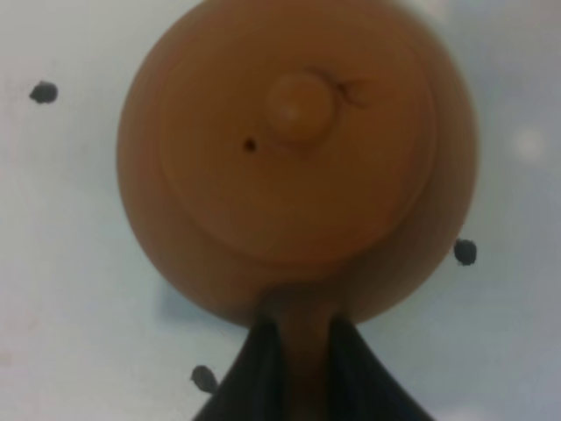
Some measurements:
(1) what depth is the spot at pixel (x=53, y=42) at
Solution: 18.3 centimeters.
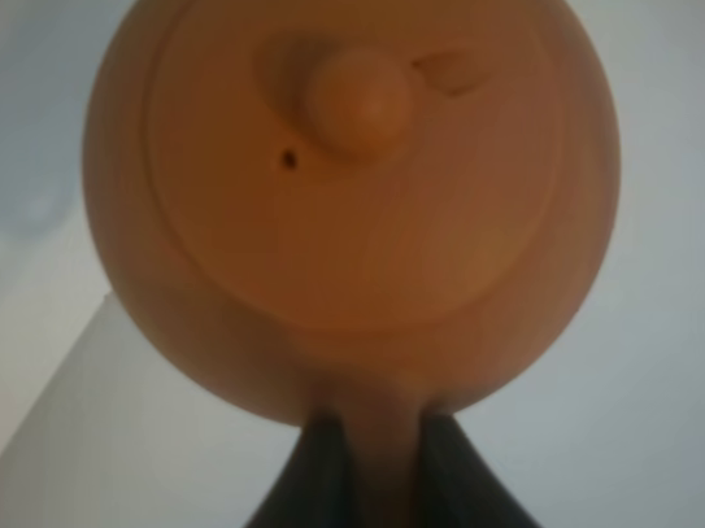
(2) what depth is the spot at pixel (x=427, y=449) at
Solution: 10.3 centimeters.
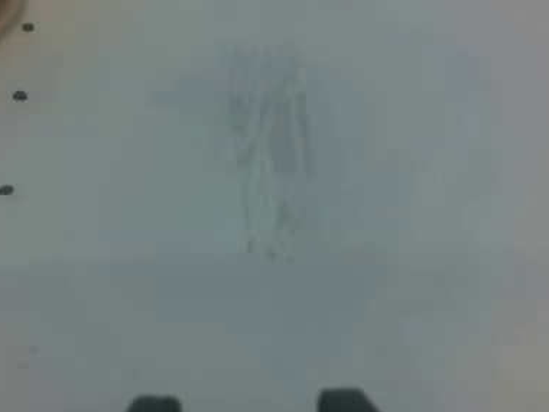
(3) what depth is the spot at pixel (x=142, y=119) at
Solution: 49.5 centimeters.
